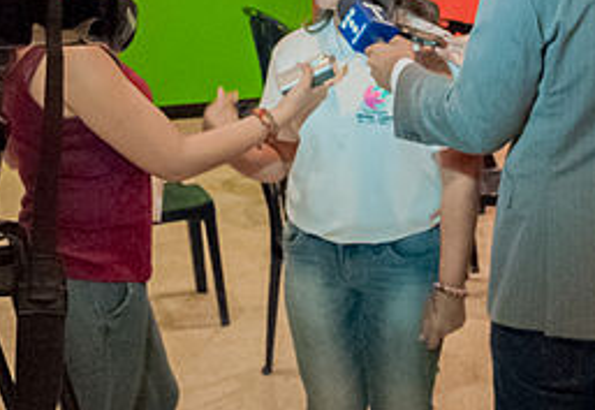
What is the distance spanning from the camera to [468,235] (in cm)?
200

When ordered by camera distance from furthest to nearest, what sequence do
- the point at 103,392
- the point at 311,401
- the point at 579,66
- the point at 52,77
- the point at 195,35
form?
the point at 195,35 > the point at 311,401 > the point at 103,392 > the point at 579,66 > the point at 52,77

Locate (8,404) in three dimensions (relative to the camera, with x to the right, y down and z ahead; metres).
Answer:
(-0.24, 0.17, 0.94)

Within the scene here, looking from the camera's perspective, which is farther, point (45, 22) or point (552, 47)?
point (552, 47)

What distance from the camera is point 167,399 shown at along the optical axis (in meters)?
2.10

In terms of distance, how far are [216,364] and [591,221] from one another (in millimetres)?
2138

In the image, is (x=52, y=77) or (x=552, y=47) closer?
(x=52, y=77)

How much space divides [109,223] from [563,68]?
0.75 metres

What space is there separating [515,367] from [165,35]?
610 centimetres

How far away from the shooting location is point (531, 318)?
1654 mm

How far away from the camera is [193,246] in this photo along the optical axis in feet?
13.9

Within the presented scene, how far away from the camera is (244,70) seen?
25.5 feet

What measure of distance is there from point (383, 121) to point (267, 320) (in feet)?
5.78

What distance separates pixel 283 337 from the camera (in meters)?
3.84

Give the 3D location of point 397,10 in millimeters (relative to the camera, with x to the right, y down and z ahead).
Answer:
(185, -366, 2191)

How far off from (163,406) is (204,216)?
173cm

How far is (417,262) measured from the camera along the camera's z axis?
2109mm

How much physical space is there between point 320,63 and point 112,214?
0.44 meters

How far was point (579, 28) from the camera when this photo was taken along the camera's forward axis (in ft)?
5.10

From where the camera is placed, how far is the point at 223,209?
5.56 m

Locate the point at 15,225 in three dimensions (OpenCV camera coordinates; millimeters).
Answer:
(-242, 19, 969)

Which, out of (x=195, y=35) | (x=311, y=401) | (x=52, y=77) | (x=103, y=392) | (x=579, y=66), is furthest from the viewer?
(x=195, y=35)

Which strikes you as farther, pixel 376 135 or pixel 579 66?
pixel 376 135
